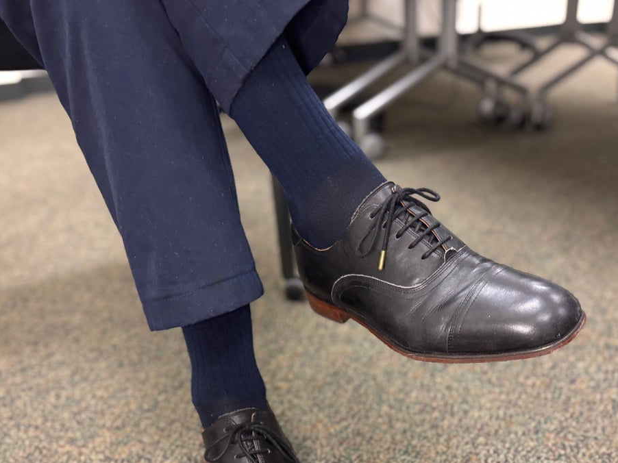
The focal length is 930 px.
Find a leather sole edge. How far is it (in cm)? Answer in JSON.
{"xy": [439, 358], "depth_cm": 84.4}
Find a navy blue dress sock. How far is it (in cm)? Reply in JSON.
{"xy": [303, 146], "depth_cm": 84.6}
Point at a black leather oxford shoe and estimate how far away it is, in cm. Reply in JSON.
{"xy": [431, 287], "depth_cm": 84.3}
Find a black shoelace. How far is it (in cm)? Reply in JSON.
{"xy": [255, 453], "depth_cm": 90.7}
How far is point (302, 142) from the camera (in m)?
0.844
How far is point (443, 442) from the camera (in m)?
1.017
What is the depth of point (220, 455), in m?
0.911
